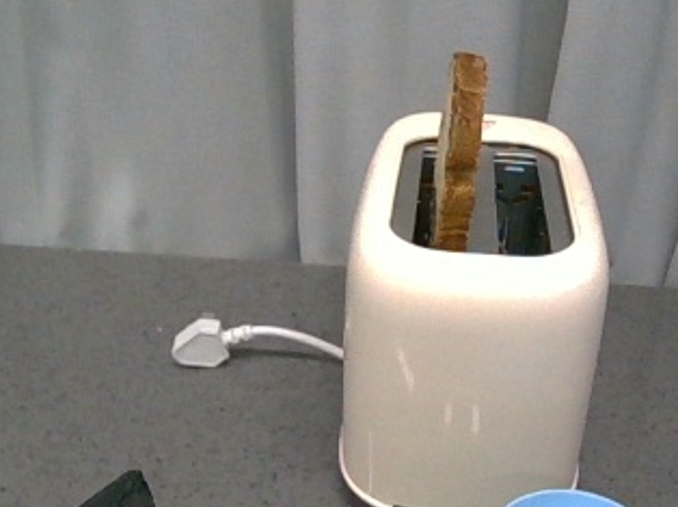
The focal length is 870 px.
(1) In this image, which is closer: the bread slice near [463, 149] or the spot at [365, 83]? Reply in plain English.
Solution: The bread slice near [463, 149], by the look of it.
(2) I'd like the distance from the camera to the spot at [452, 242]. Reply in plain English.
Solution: It's about 41.0cm away.
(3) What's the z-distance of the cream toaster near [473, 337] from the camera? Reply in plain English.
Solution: 39.6cm.
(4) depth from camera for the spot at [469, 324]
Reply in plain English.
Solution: Close to 39.3cm.
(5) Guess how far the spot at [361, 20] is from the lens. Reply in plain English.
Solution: Roughly 64.3cm from the viewpoint.
